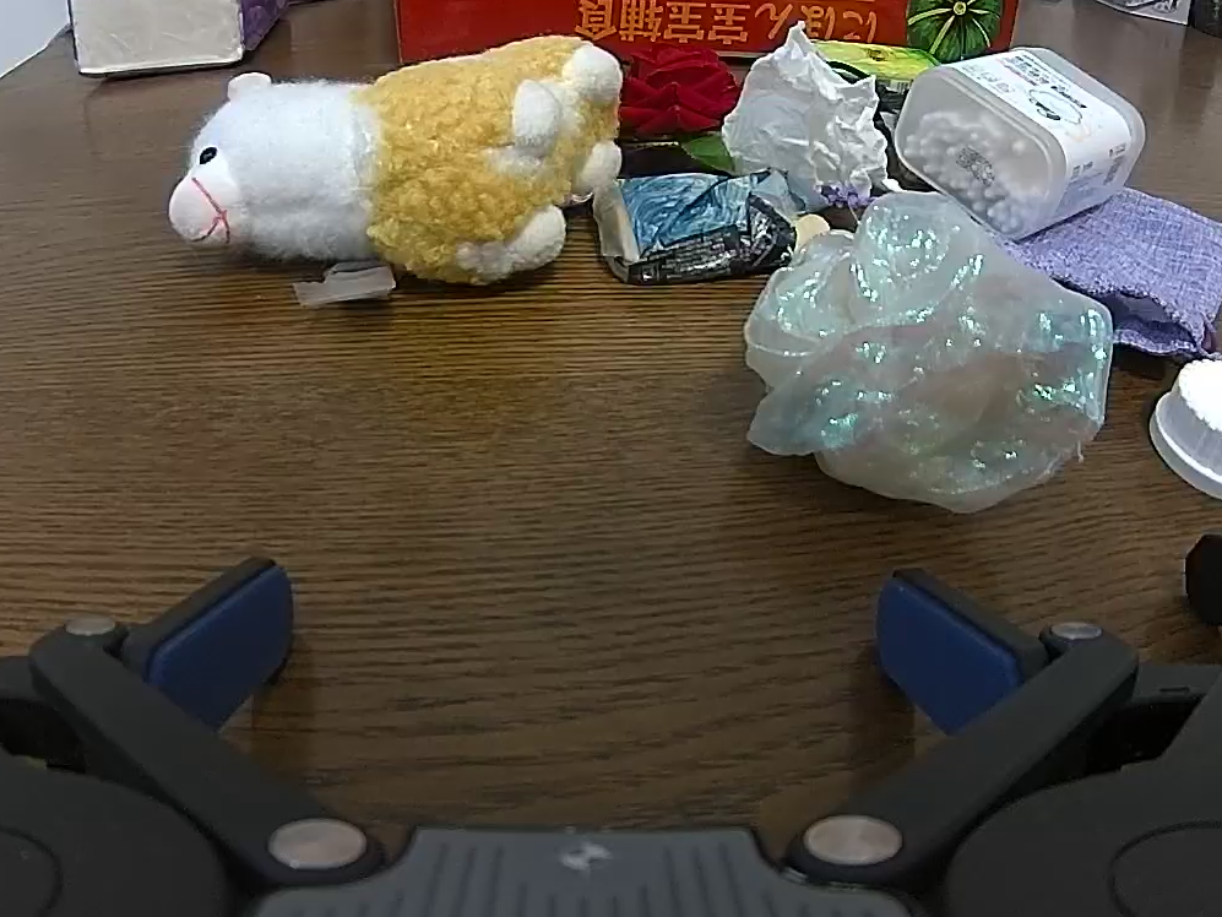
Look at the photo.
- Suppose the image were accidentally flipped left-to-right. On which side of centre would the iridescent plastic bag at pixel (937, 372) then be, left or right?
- Left
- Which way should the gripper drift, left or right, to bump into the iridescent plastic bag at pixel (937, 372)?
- Right
